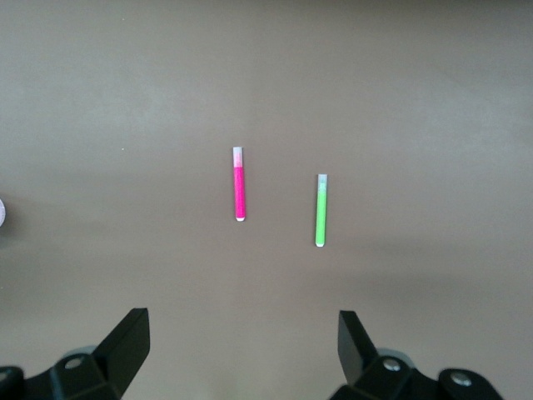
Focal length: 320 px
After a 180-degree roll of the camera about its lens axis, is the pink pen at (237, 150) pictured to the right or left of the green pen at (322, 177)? right
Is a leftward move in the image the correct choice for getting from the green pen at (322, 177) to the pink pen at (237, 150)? yes
